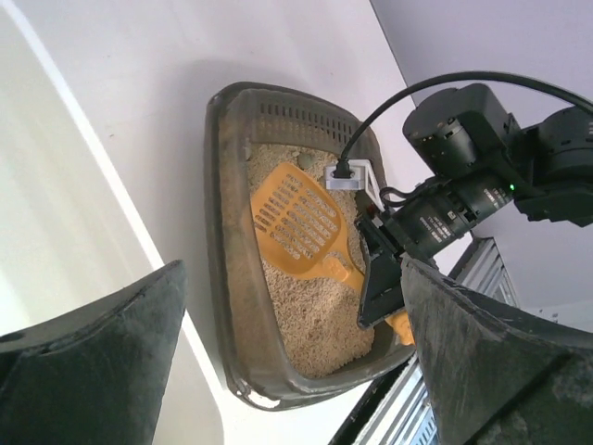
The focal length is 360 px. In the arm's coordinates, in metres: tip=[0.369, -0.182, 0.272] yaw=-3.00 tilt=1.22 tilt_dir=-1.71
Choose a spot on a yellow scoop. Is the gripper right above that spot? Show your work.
Yellow scoop: pixel (301, 231)
Spot straight below the gripper: (137, 297)
Error right in the image ≈ 0.141 m
Error up in the image ≈ 0.070 m
Image right, in the arm's axes = (cos(yaw), sin(yaw)) = (cos(-3.00), sin(-3.00)) = (-0.990, -0.141)
Image up, in the arm's axes = (-sin(yaw), cos(yaw)) = (0.141, -0.990)
Move = error right * image right + error up * image up = 0.141 * (-0.990, -0.141) + 0.070 * (0.141, -0.990) = (-0.130, -0.089) m
Goal = tip + move = (0.369, -0.182) + (-0.130, -0.089) = (0.239, -0.271) m
Distance to move = sqrt((-0.130)^2 + (-0.089)^2) = 0.158 m
Lined up (within 0.02 m)? 0.158 >= 0.02, so no
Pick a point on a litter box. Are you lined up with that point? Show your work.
Litter box: pixel (247, 113)
Spot straight below the gripper: (137, 297)
Error right in the image ≈ 0.073 m
Error up in the image ≈ 0.189 m
Image right, in the arm's axes = (cos(yaw), sin(yaw)) = (cos(-3.00), sin(-3.00)) = (-0.990, -0.141)
Image up, in the arm's axes = (-sin(yaw), cos(yaw)) = (0.141, -0.990)
Move = error right * image right + error up * image up = 0.073 * (-0.990, -0.141) + 0.189 * (0.141, -0.990) = (-0.046, -0.197) m
Goal = tip + move = (0.369, -0.182) + (-0.046, -0.197) = (0.323, -0.379) m
Distance to move = sqrt((-0.046)^2 + (-0.197)^2) = 0.202 m
Lined up (within 0.02 m)? 0.202 >= 0.02, so no
